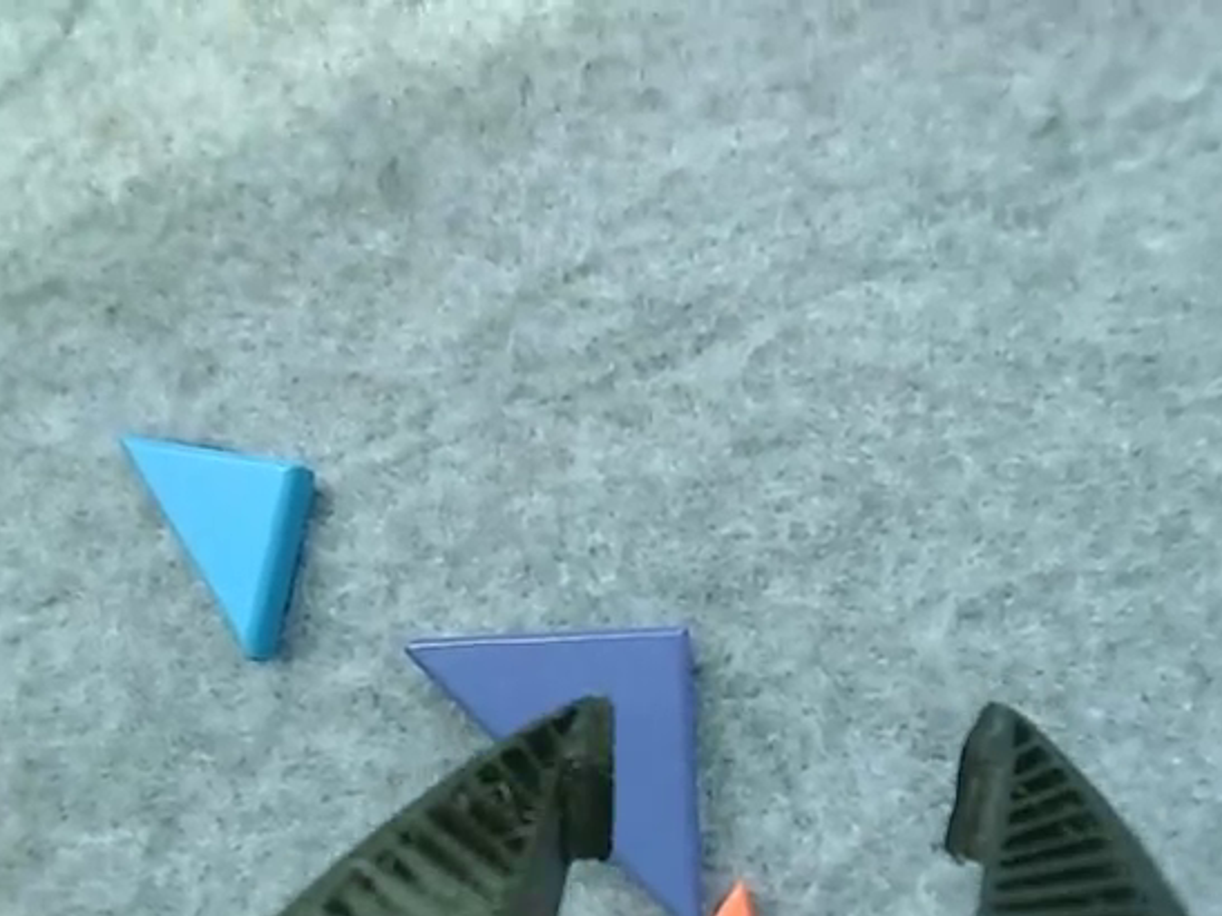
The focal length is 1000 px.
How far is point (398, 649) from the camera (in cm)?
17.5
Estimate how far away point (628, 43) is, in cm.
18.9
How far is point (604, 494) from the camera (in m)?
0.176
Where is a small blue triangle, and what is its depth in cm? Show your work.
Location: (237, 512)
Opposite edges: (188, 552), (311, 480)
Apparent size = sqrt((311 - 188)**2 + (552 - 480)**2) = 143 px
Physical size ~ 2.4 cm
Depth = focal length * physical size / apparent size = 1000 * 2.4 / 143 = 16.8 cm
